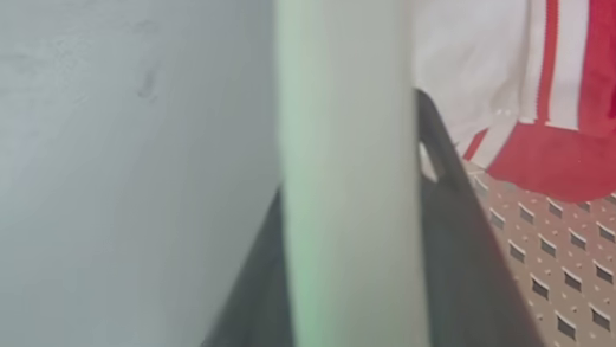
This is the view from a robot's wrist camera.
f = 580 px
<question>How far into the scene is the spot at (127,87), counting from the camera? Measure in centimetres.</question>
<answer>About 41 centimetres</answer>
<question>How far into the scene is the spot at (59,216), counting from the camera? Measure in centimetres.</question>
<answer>About 46 centimetres</answer>
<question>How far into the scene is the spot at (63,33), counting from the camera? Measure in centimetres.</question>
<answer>About 39 centimetres</answer>
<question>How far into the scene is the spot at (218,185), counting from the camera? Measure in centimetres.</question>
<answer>About 37 centimetres</answer>
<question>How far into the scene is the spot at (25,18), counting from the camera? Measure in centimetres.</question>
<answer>About 38 centimetres</answer>
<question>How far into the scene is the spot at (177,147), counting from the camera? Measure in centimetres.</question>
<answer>About 38 centimetres</answer>
